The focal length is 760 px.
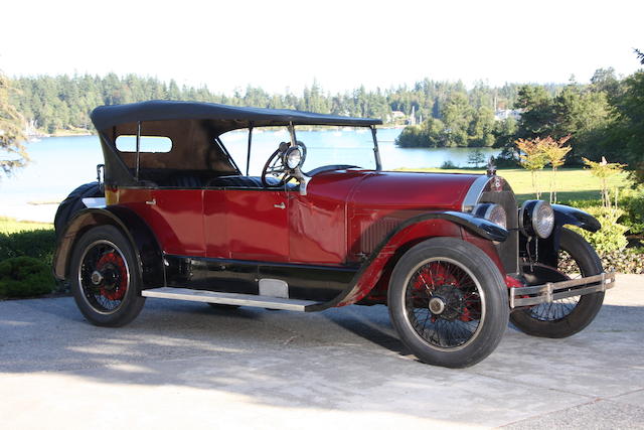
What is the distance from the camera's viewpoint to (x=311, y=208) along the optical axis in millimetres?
5957

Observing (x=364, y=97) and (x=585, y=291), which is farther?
(x=364, y=97)

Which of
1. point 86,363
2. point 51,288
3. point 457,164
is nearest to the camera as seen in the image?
point 86,363

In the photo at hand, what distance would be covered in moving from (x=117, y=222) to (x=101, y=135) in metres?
1.01

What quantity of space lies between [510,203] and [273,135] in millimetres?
2081

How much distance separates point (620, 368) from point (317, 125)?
3001 mm

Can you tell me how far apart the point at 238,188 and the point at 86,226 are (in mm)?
1681

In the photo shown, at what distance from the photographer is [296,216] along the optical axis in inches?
237

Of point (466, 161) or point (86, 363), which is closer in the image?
point (86, 363)

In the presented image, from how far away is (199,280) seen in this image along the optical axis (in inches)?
257

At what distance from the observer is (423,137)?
3125 inches

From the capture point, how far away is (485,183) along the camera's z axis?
558 centimetres

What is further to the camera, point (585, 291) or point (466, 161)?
point (466, 161)

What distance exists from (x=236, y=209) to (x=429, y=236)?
1.68 metres

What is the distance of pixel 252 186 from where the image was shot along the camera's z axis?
638 centimetres

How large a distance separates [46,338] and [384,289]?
2809mm

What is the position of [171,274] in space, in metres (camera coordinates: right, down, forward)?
(-1.32, 0.52, 6.66)

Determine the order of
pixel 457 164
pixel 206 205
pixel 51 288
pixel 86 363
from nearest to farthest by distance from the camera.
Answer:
pixel 86 363
pixel 206 205
pixel 51 288
pixel 457 164

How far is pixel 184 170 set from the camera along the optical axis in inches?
294

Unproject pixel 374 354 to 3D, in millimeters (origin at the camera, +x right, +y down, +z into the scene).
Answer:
(394, 1043, 5652)

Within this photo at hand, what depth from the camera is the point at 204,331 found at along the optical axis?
6.59 meters

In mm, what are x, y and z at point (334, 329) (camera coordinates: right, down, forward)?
(110, 1001, 6613)

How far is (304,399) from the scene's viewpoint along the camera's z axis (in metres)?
4.48
